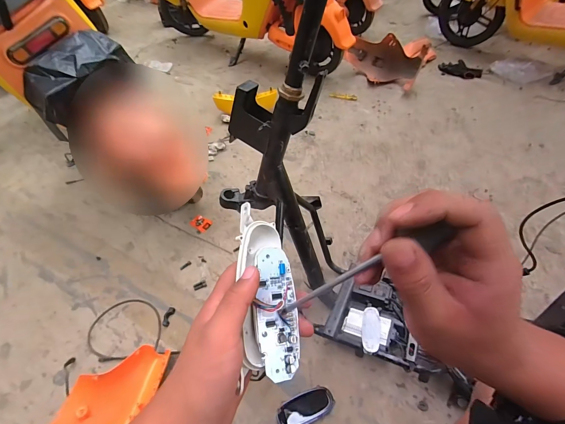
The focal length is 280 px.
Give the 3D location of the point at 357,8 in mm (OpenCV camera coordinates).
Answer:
(525, -1429, 1981)

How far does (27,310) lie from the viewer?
0.815 metres

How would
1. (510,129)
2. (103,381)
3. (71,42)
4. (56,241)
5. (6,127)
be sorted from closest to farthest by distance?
(103,381)
(71,42)
(56,241)
(510,129)
(6,127)

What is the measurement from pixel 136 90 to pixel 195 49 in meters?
1.668

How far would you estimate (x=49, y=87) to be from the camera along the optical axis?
2.171 ft

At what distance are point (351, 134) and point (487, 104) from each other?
823mm

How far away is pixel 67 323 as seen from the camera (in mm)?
789

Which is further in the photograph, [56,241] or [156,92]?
[56,241]

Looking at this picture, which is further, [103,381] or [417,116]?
[417,116]

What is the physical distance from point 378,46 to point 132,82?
1460 millimetres

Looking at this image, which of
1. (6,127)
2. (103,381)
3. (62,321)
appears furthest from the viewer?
(6,127)

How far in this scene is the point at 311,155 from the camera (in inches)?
49.26

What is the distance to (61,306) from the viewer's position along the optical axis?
2.708ft

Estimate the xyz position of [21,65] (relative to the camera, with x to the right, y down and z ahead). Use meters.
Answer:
(-0.606, -0.340, 0.654)

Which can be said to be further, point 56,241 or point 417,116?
point 417,116

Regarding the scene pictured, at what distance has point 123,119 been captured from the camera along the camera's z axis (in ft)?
2.563

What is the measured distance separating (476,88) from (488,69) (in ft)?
0.796

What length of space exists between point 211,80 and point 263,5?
1.689 feet

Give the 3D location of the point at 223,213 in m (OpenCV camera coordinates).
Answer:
(-0.217, 0.007, 1.034)

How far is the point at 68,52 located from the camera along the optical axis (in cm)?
67.1

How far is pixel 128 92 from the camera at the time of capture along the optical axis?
760 mm

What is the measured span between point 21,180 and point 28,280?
55.8 centimetres

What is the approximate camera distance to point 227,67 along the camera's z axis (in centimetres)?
189.0
